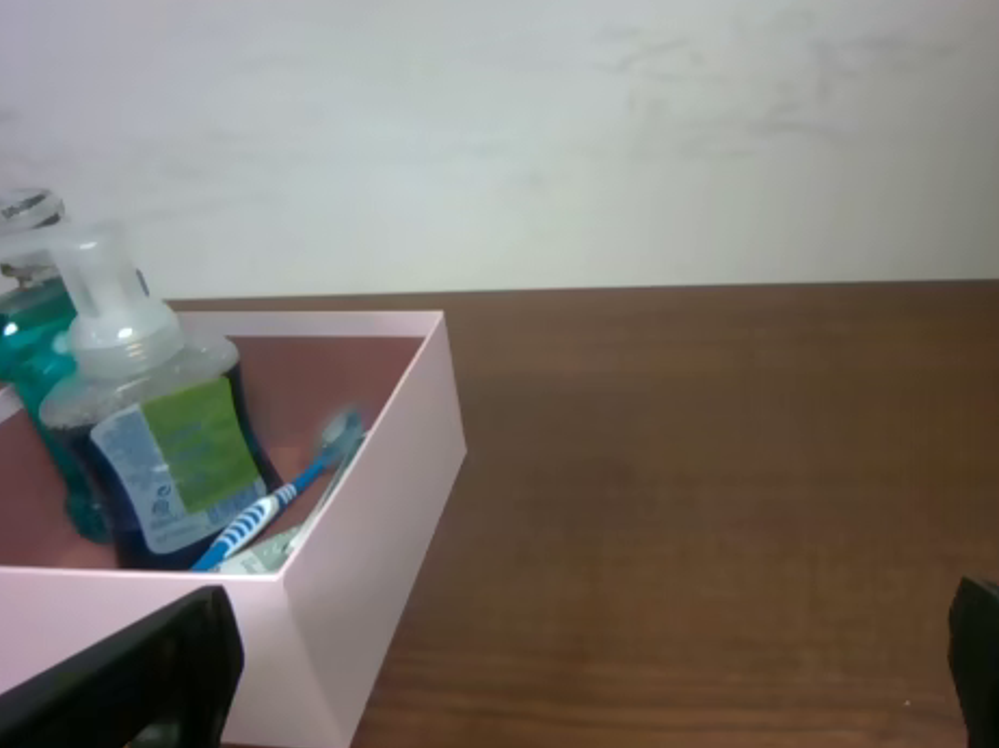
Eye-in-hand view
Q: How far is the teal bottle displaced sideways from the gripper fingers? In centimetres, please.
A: 24.7 cm to the left
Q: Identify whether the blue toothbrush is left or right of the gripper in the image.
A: left
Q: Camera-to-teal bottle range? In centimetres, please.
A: 30.8 cm
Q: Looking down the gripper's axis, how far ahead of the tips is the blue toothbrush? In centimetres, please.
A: 20.4 cm
